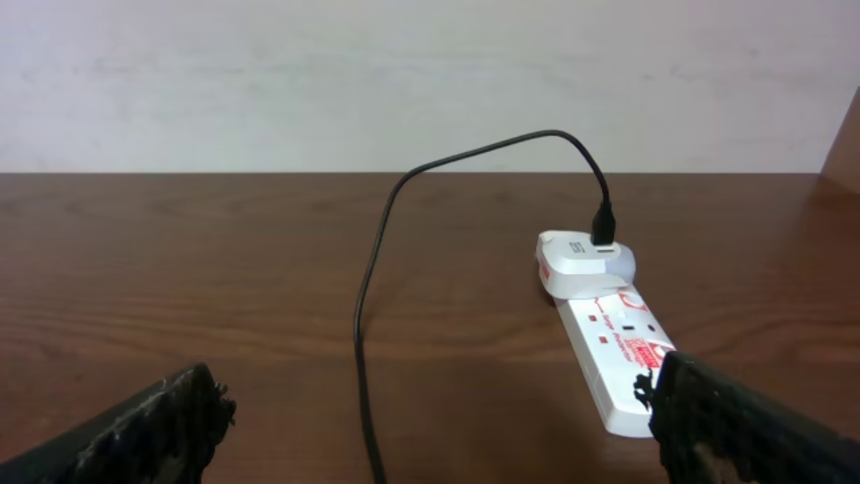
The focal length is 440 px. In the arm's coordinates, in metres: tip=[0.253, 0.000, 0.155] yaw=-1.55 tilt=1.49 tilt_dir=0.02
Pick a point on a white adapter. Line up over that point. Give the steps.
White adapter: at (620, 340)
Going straight down, the gripper lands: below the image
Offset right in the image: about 0.130 m
Offset up in the image: about 0.162 m
Image right, in the arm's axes = (cos(yaw), sin(yaw)) = (cos(-1.55), sin(-1.55)) = (0.021, -1.000)
Image up, in the arm's axes = (-sin(yaw), cos(yaw)) = (1.000, 0.021)
Move = offset right * image right + offset up * image up = 0.130 * (0.021, -1.000) + 0.162 * (1.000, 0.021) = (0.165, -0.127) m
New position = tip + move = (0.253, 0.000) + (0.165, -0.127) = (0.418, -0.127) m
Distance to move = sqrt(0.165^2 + (-0.127)^2) = 0.208 m
Lined up before moving (within 0.02 m)? 0.208 >= 0.02, so no
